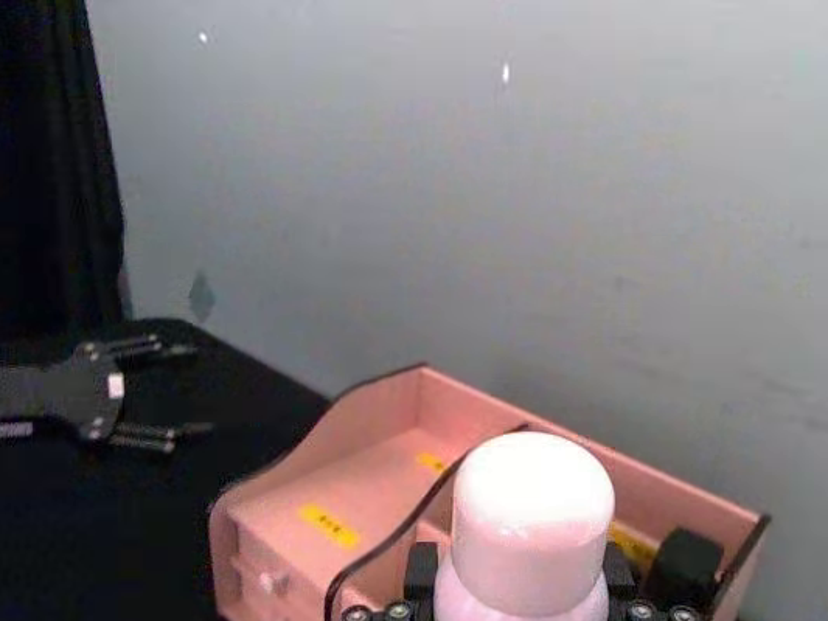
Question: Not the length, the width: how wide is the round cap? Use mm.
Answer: Around 31 mm.

